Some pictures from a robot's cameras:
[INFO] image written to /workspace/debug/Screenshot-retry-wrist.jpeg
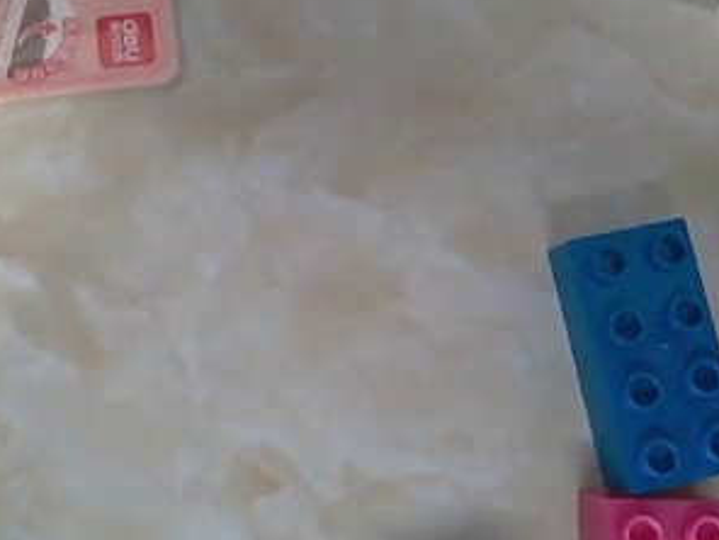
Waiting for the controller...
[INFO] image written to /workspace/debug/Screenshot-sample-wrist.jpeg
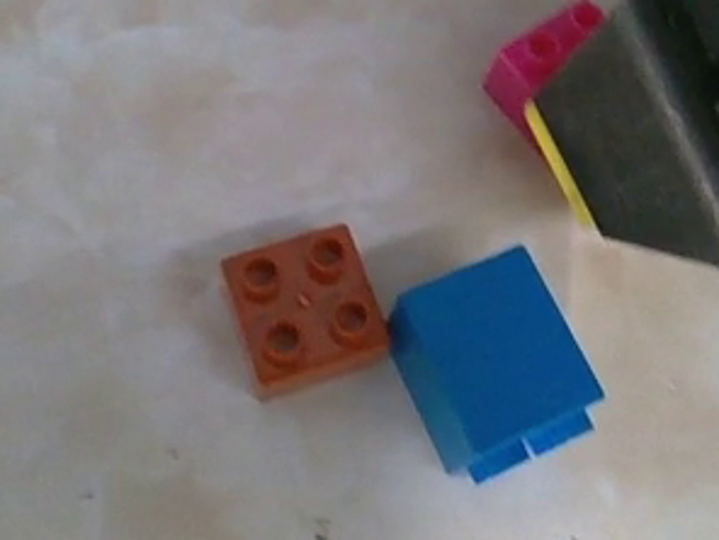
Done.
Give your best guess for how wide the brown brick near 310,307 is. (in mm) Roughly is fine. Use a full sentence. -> The span of the brown brick near 310,307 from edge to edge is 32 mm.
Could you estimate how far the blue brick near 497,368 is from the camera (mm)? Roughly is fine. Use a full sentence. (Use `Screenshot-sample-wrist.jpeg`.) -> The camera is separated from the blue brick near 497,368 by 204 mm.
